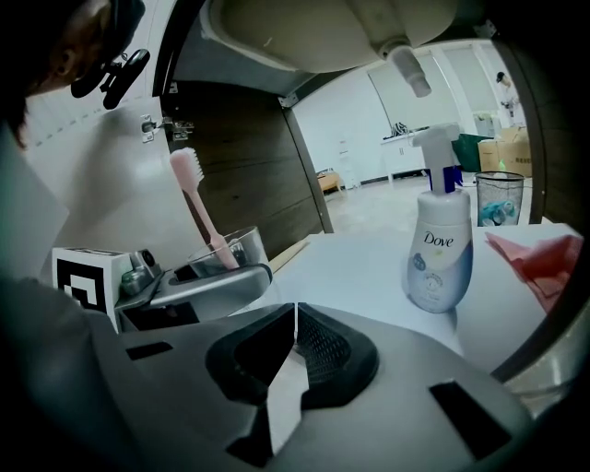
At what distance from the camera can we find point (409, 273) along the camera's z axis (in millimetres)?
123

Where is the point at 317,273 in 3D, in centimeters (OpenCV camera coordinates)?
(4.0, 7.2, 26.1)

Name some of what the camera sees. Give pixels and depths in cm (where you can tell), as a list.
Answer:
- red cloth [539, 258]
- basin [323, 28]
- pump bottle [439, 254]
- white shelf [369, 262]: 23.0 cm

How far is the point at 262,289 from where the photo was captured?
10.9 centimetres

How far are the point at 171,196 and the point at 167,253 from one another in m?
0.092

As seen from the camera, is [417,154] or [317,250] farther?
[417,154]

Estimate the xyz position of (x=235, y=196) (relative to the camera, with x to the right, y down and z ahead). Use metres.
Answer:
(-0.136, -0.087, 0.290)

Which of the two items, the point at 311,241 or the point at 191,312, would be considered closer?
the point at 191,312

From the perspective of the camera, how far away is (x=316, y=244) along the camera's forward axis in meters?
0.367

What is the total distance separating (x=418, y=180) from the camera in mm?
1740

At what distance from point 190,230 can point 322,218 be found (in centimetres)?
43.0

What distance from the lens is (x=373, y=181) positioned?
2967 mm

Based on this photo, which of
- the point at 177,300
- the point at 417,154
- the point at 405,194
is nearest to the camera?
the point at 177,300

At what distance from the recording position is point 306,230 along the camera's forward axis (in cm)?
46.0

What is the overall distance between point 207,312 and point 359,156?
3760 millimetres

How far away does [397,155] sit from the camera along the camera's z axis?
201.3 centimetres

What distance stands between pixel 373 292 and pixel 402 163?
9.784 feet

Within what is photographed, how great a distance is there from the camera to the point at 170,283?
0.094 m
